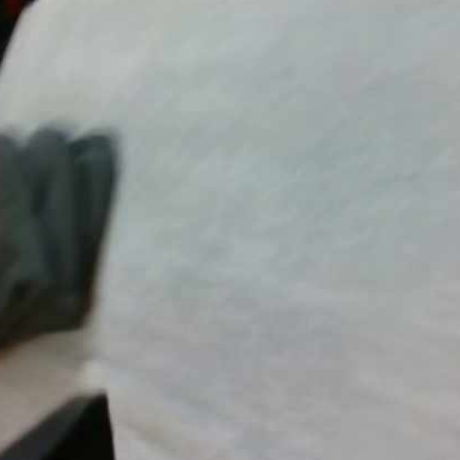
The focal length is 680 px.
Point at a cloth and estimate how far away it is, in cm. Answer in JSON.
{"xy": [17, 237], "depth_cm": 49.3}
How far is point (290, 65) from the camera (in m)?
0.457
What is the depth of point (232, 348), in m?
0.425
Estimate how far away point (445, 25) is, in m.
0.391
